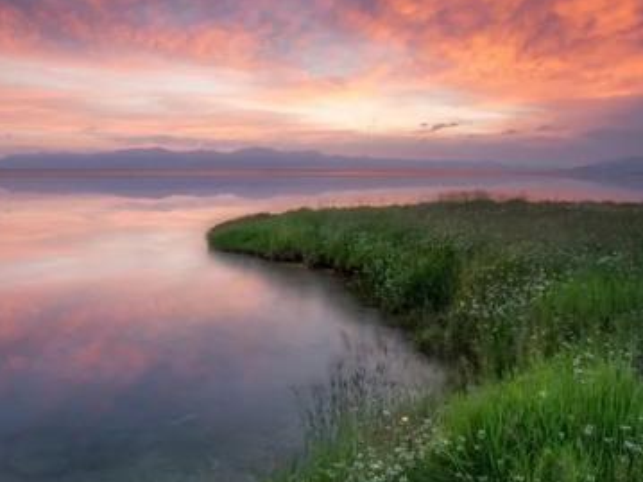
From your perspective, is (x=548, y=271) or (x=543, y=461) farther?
(x=548, y=271)

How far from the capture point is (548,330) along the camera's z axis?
1021cm

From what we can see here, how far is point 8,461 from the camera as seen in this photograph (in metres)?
7.76

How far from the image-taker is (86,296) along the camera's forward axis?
18298mm

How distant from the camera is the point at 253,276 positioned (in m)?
21.6

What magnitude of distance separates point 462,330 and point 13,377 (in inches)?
382

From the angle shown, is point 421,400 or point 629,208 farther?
point 629,208

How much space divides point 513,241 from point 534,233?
2505 mm

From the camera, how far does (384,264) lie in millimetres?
19082

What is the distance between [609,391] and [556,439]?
1.07 meters

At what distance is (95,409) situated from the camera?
31.5 feet

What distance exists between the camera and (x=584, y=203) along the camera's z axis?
39.4 meters

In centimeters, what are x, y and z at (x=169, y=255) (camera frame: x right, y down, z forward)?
(-745, 75, 2694)

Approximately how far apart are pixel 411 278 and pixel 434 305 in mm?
1380

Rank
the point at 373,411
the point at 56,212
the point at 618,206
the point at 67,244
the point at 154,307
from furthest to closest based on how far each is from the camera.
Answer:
the point at 56,212 > the point at 618,206 > the point at 67,244 > the point at 154,307 > the point at 373,411

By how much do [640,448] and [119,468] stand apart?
21.1 ft

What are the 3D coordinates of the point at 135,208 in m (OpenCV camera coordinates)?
(-20.40, -3.39, 60.49)

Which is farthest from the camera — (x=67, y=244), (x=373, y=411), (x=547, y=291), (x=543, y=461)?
(x=67, y=244)

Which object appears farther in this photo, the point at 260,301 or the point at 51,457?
the point at 260,301

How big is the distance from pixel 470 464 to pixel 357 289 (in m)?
14.0

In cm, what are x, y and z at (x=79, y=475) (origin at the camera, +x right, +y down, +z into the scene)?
(-335, 325, 738)

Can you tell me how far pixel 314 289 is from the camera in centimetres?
1937

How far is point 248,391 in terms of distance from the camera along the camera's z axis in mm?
10541
